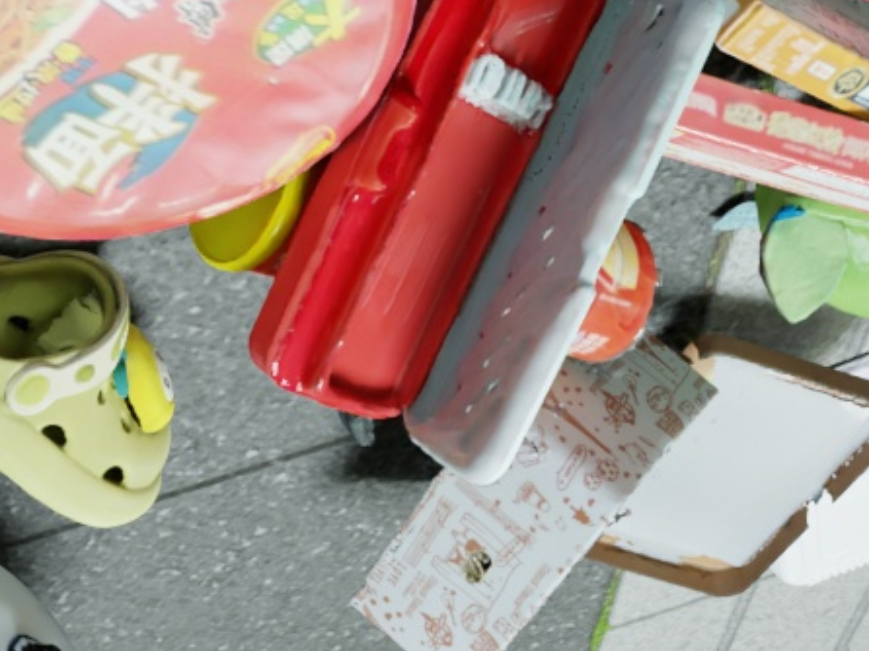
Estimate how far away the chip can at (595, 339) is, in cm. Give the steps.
Edges: (189, 229), (652, 300)
True size parallel to the image plane ~ 19.9 cm
Size in pixels = sqrt((652 - 189)**2 + (300 - 229)**2) = 468 px
Focal length ~ 1790 px
Distance from the camera = focal length * true size / size in pixels = 1790 * 19.9 / 468 = 76.1 cm
